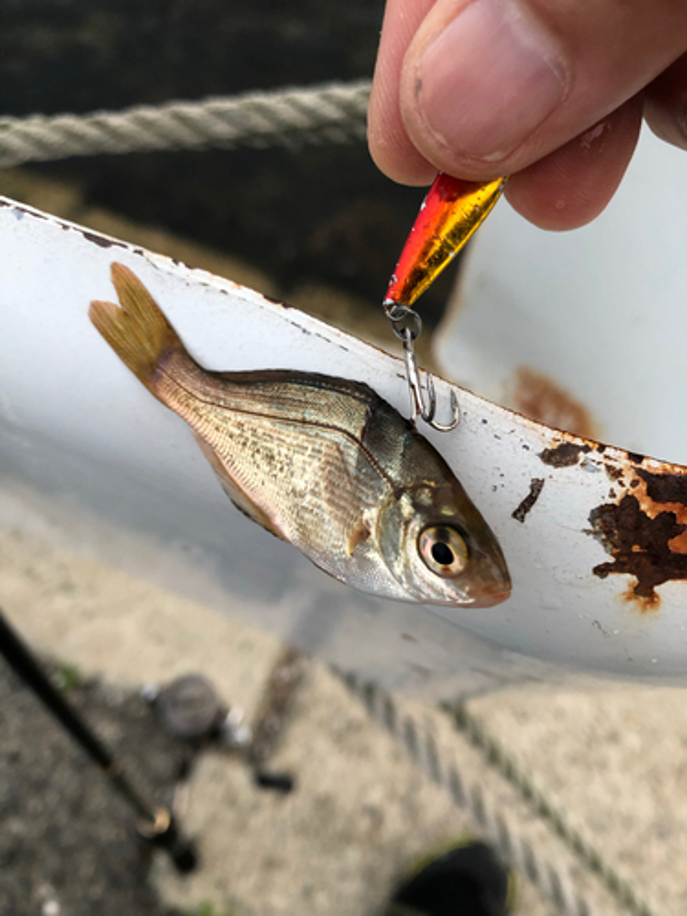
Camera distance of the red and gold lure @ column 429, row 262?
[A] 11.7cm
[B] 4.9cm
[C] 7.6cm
[A]
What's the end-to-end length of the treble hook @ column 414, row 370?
1.8cm
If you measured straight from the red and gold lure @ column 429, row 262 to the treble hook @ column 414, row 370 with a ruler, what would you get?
1.5cm
